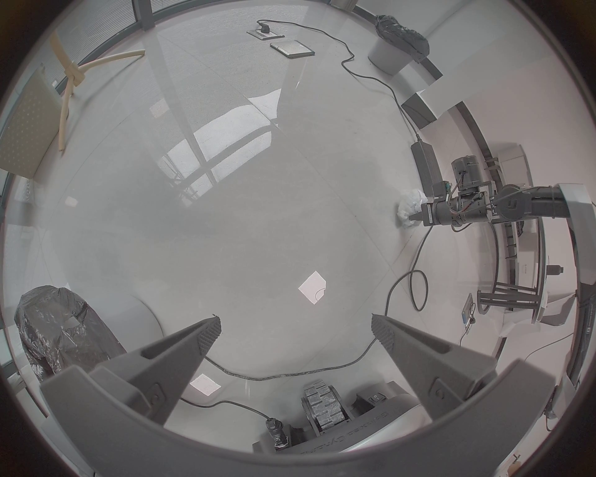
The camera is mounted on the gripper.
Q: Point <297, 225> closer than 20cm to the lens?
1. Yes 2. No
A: 2. No
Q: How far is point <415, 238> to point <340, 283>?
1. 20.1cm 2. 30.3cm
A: 2. 30.3cm
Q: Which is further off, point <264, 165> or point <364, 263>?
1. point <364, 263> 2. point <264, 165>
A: 1. point <364, 263>
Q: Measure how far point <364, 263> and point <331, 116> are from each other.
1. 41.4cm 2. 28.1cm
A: 1. 41.4cm
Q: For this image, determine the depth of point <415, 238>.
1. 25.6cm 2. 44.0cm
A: 2. 44.0cm
